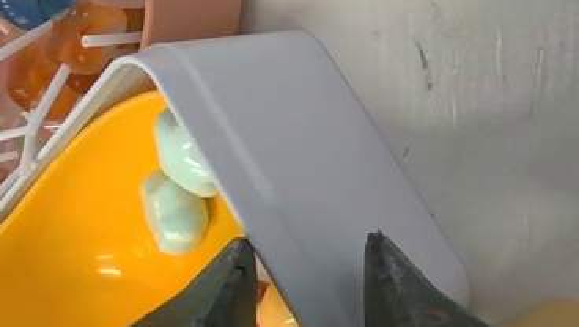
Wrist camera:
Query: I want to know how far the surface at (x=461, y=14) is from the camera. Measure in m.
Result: 0.168 metres
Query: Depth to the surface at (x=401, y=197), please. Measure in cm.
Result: 18.0 centimetres
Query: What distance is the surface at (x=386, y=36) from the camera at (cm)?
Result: 18.3 centimetres
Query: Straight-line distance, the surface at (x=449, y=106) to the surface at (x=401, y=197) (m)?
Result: 0.027 metres
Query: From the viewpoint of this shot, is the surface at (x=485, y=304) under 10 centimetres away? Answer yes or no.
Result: no
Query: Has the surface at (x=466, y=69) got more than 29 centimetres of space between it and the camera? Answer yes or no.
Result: no
